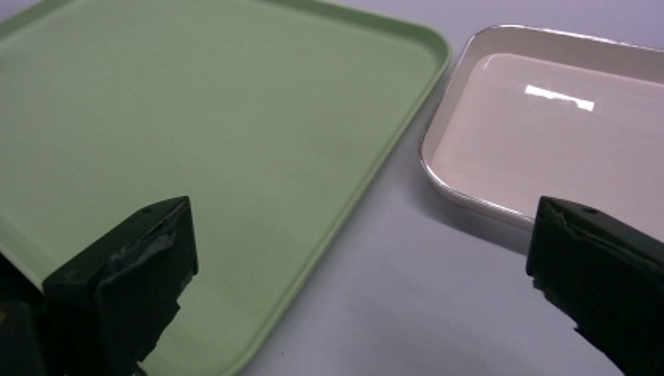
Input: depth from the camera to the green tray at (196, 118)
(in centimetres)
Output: 23.2
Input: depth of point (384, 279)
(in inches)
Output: 6.3
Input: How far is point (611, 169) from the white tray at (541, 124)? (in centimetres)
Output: 4.4
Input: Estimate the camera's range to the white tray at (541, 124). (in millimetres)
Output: 204
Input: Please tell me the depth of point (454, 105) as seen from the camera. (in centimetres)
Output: 21.3
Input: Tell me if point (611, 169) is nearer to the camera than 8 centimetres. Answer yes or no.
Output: no
